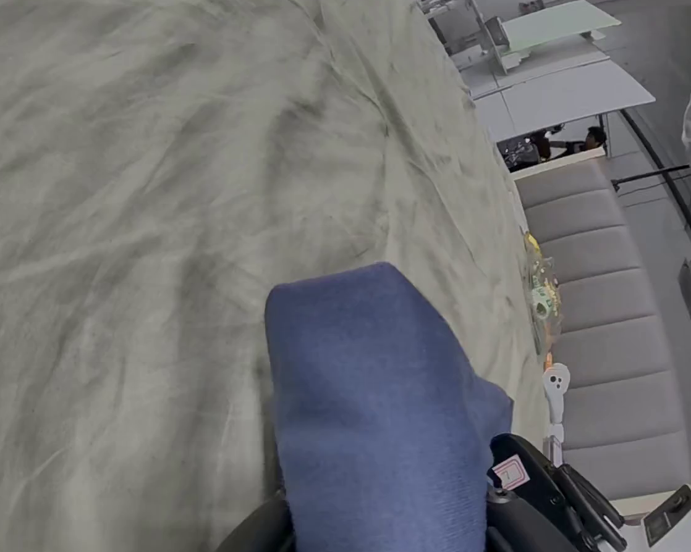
(1) When you look at this picture and think about how far things are from the camera, which would you say is nearer, the spot at (x=162, y=414) or the spot at (x=507, y=467)?
Solution: spot at (x=162, y=414)
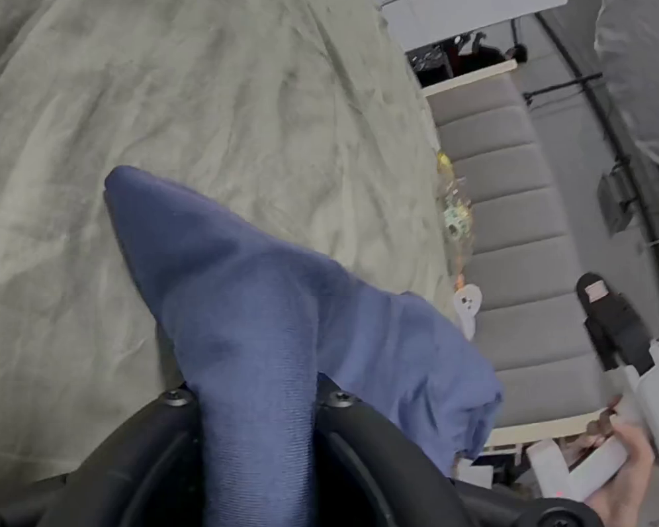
(2) When you look at this picture and think about how far things are from the camera, which would you say is nearer, the spot at (x=254, y=146) or the spot at (x=351, y=253)?
Solution: spot at (x=254, y=146)
